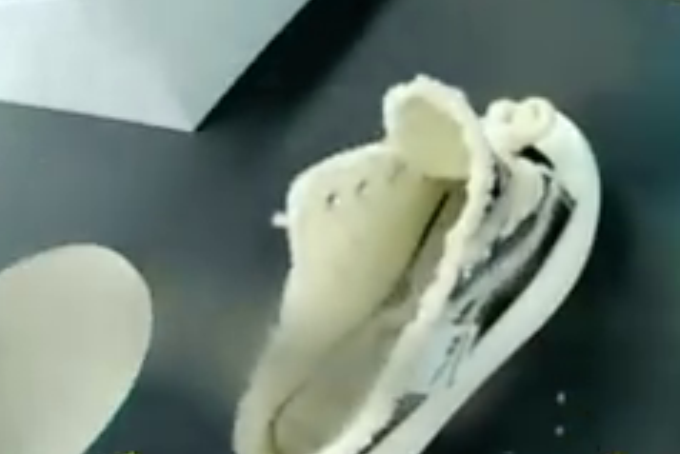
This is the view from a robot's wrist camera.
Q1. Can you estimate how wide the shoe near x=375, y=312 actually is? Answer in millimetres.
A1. roughly 132 mm

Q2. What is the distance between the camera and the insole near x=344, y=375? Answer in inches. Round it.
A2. roughly 11 in

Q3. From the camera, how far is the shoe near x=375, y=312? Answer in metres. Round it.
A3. roughly 0.30 m

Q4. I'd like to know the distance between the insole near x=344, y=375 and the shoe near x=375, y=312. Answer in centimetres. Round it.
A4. roughly 4 cm

